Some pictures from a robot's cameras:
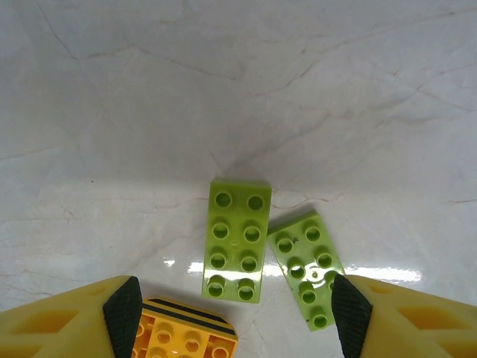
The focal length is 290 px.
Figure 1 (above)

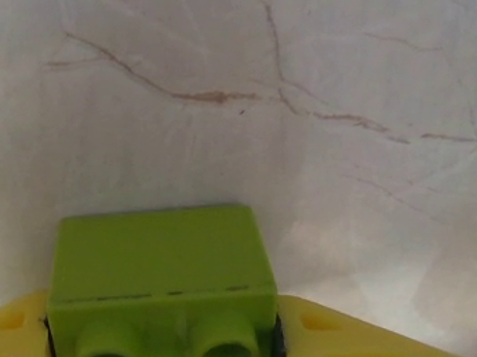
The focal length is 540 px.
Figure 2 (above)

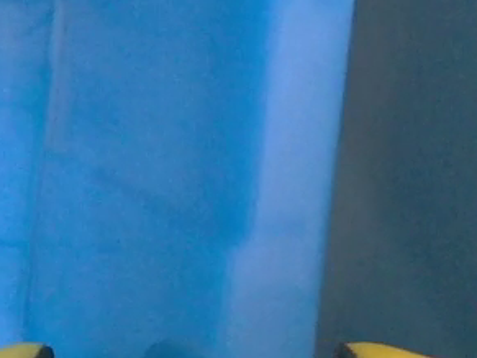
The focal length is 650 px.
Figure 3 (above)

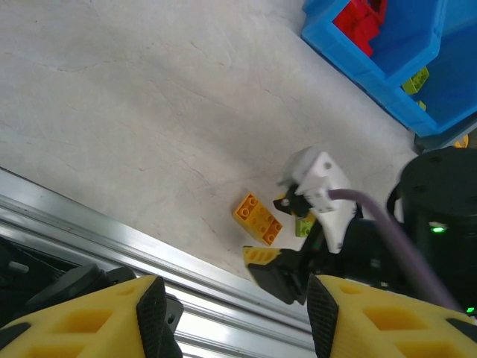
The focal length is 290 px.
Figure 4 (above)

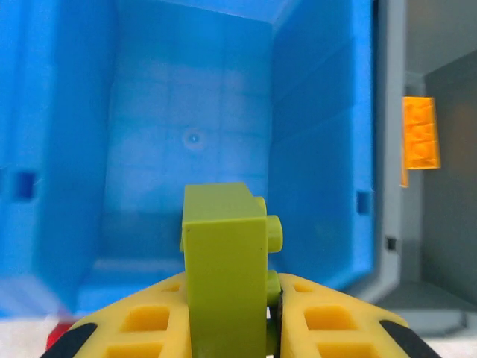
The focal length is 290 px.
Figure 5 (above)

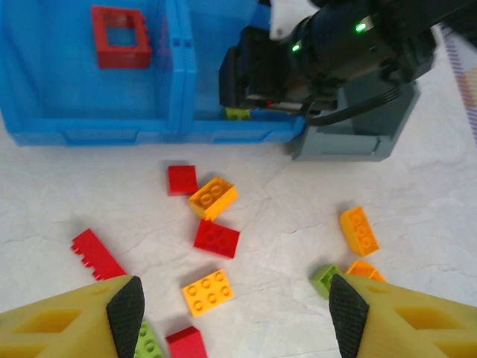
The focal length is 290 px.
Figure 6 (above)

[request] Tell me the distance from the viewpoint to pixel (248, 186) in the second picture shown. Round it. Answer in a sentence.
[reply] As far as I can tell, pixel (248, 186) in the second picture shown is 0.09 m from the camera.
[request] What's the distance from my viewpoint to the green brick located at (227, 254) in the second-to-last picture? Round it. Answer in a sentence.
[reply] In camera coordinates, the green brick located at (227, 254) in the second-to-last picture has a depth of 0.07 m.
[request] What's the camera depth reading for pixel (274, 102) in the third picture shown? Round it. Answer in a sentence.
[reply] The z-distance from the camera to pixel (274, 102) in the third picture shown is 0.07 m.
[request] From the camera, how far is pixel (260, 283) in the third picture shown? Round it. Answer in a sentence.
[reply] The camera depth at pixel (260, 283) in the third picture shown is 0.07 m.
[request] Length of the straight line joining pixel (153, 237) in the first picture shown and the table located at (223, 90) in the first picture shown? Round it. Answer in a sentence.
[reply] The vector from pixel (153, 237) in the first picture shown to the table located at (223, 90) in the first picture shown has a length of 0.09 m.
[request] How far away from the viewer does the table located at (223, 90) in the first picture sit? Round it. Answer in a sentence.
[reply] The table located at (223, 90) in the first picture appears at a camera distance of 0.16 m.
